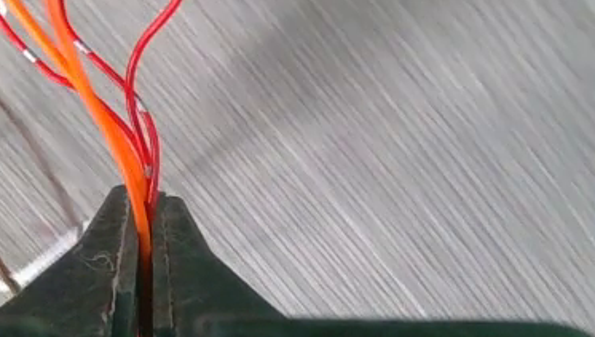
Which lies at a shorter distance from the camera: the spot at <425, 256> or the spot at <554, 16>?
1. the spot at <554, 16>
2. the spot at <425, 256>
1
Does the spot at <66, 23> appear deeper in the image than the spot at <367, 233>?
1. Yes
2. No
2
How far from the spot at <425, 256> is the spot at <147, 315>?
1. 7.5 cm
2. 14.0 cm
2
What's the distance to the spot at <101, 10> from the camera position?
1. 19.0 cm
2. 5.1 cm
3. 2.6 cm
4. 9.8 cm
1
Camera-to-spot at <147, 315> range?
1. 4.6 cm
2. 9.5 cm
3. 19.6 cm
2
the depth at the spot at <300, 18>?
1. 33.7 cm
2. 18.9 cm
2
